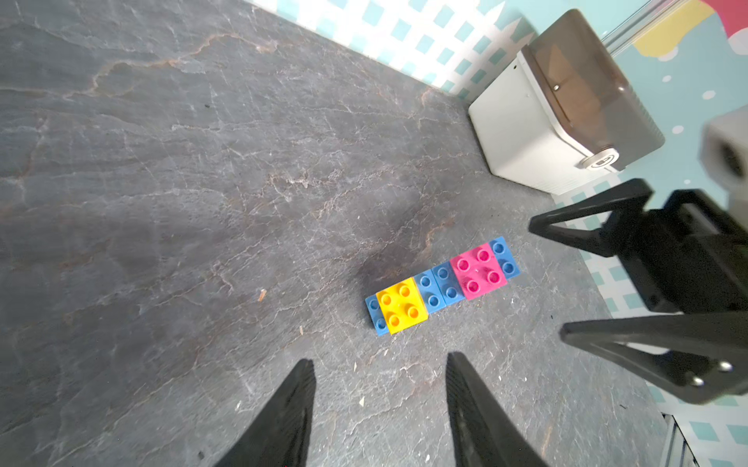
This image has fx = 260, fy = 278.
For my lab report, what is the width of the pink brick at pixel (479,273)? I need it in cm.
I'd say 3.3 centimeters.
For my lab report, what is the width of the yellow brick at pixel (401,302)? I need it in cm.
I'd say 3.3 centimeters.
I want to know how far the yellow brick at pixel (401,302) is from the camera. I need it in cm.
Estimated at 21.3 centimeters.
Camera-to-pink brick at pixel (479,273) range? I need it in cm.
Maybe 20.1 centimeters.
Please tell me the depth of the light blue brick at pixel (445,276) as seen from the camera. I need it in cm.
Around 21.5 centimeters.
